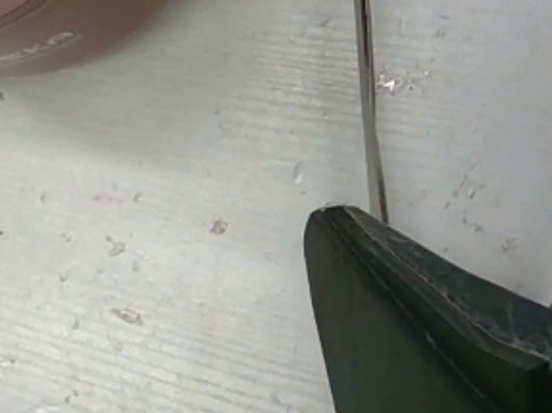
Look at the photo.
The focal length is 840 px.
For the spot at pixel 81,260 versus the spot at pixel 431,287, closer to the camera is the spot at pixel 431,287.
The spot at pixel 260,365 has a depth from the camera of 11.4 in.
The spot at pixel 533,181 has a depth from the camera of 11.0 in.
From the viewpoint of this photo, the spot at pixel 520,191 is 11.0 in away.
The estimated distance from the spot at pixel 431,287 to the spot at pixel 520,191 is 7.2 in.
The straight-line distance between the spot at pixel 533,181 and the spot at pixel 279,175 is 3.1 in.
